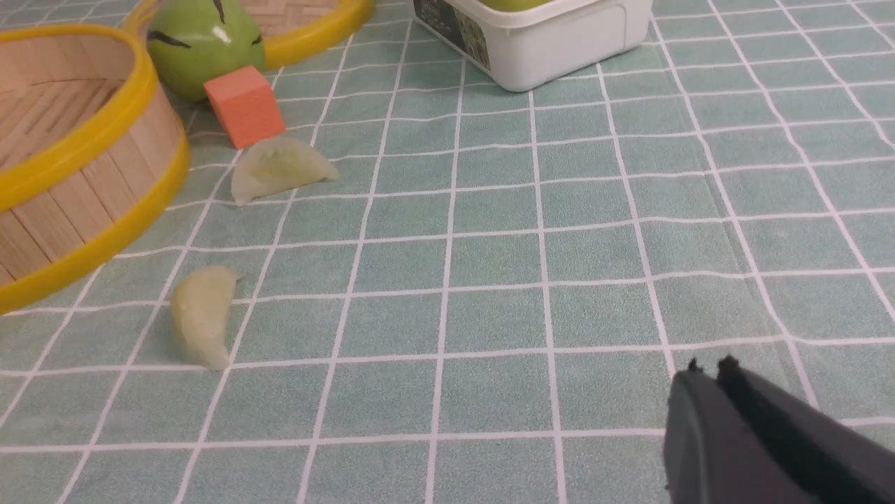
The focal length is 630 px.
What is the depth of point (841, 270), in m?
0.287
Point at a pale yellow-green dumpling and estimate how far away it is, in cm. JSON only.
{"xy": [206, 289], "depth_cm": 29.5}
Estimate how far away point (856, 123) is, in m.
0.365
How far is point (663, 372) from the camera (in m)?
0.259
